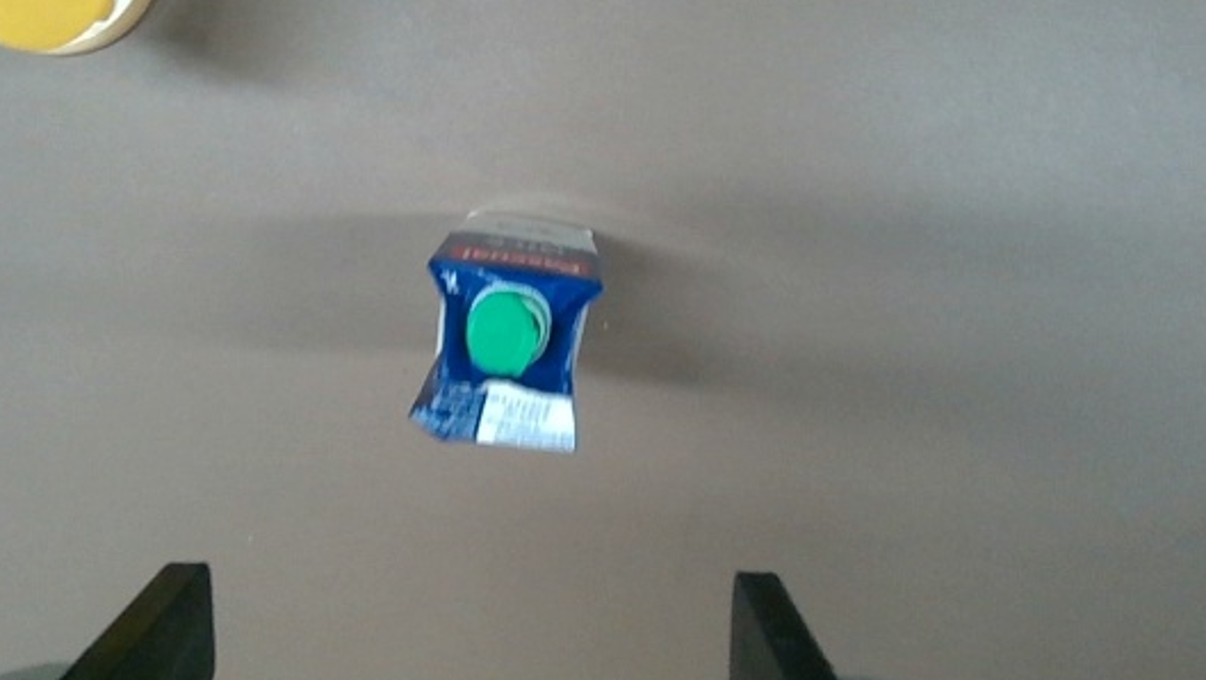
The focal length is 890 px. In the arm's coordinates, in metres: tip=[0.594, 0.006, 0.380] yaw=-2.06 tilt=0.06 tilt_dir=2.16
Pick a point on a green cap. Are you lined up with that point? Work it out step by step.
Green cap: at (509, 322)
Spot straight below the gripper: (517, 375)
Error right in the picture ≈ -0.003 m
Error up in the picture ≈ 0.022 m
Picture right, in the arm's axes = (cos(yaw), sin(yaw)) = (cos(-2.06), sin(-2.06)) = (-0.470, -0.883)
Picture up, in the arm's axes = (-sin(yaw), cos(yaw)) = (0.883, -0.470)
Move = error right × picture right + error up × picture up = -0.003 × (-0.470, -0.883) + 0.022 × (0.883, -0.470) = (0.021, -0.008) m
New position = tip + move = (0.594, 0.006) + (0.021, -0.008) = (0.615, -0.002) m
Distance to move = √(0.021² + (-0.008)²) = 0.022 m
Lined up (within 0.02 m)? 0.022 ≥ 0.02, so no
